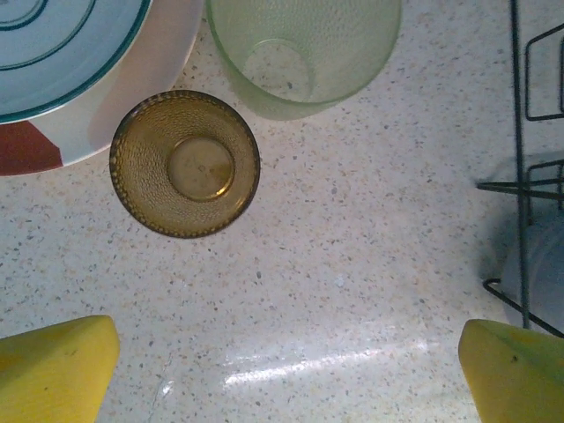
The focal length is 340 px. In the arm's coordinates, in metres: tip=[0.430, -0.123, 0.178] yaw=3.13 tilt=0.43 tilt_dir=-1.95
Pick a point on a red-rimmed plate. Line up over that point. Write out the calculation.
Red-rimmed plate: pixel (26, 150)
Where the gripper would land: (252, 240)
Error right in the picture: about -0.139 m
Error up in the picture: about 0.061 m
Picture right, in the arm's axes = (cos(yaw), sin(yaw)) = (cos(3.13), sin(3.13)) = (-1.000, 0.012)
Picture up, in the arm's axes = (-sin(yaw), cos(yaw)) = (-0.012, -1.000)
Move = error right * picture right + error up * picture up = -0.139 * (-1.000, 0.012) + 0.061 * (-0.012, -1.000) = (0.138, -0.063) m
New position = tip + move = (0.430, -0.123) + (0.138, -0.063) = (0.568, -0.186) m
Length of the move = sqrt(0.138^2 + (-0.063)^2) = 0.152 m
Lined up before the move (within 0.02 m)? 0.152 >= 0.02, so no
